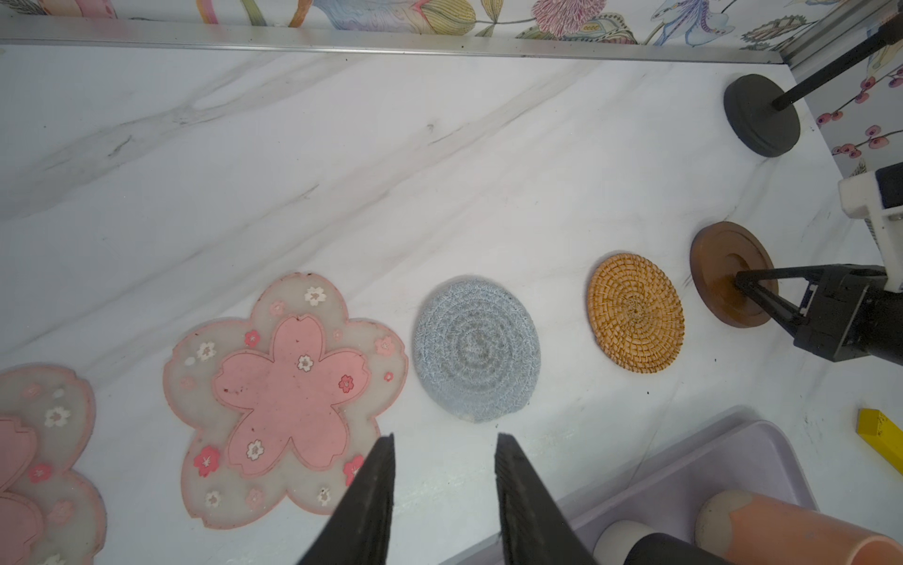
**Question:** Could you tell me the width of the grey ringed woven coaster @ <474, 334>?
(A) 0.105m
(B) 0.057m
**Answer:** A

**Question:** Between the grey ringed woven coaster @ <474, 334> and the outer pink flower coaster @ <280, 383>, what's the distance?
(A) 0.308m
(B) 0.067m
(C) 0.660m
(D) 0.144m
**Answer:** D

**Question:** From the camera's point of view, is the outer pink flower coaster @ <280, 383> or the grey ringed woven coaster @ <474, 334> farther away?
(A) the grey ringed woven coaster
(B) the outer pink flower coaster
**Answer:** A

